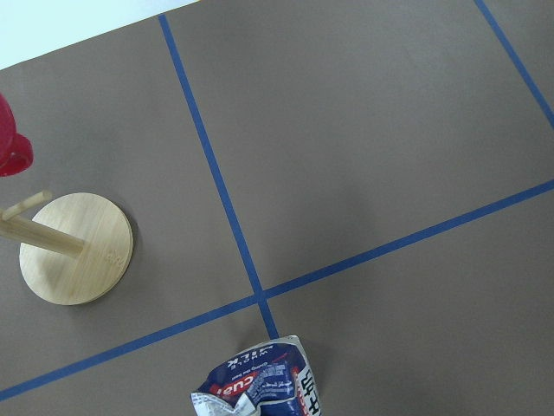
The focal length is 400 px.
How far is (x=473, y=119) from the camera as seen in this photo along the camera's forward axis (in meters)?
0.478

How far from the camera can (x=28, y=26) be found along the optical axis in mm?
542

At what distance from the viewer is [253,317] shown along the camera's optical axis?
433mm

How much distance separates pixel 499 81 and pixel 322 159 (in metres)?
0.239

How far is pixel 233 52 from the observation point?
1.694 ft

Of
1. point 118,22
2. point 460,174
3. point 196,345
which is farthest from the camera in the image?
point 118,22

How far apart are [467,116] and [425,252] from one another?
17.5 cm

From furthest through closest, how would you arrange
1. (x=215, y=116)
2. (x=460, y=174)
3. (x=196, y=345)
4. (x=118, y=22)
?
(x=118, y=22), (x=215, y=116), (x=460, y=174), (x=196, y=345)

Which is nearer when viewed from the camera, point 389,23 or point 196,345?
point 196,345

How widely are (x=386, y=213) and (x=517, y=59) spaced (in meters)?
0.260

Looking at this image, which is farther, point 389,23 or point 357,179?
point 389,23

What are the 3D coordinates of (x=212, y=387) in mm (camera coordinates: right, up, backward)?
(-43, -118, -268)

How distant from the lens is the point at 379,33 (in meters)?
0.514

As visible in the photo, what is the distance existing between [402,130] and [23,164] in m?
0.388

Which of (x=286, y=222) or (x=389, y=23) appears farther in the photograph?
(x=389, y=23)

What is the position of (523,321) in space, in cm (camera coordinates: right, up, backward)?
(25.7, -11.6, -41.9)

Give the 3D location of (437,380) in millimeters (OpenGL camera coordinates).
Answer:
(163, -173, -409)

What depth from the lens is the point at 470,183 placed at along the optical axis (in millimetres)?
459

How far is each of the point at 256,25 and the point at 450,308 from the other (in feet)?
1.362

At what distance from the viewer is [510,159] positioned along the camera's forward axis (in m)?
0.464

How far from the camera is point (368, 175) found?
46.7 cm

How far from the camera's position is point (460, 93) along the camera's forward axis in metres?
0.487

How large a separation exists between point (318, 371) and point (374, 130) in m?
0.279
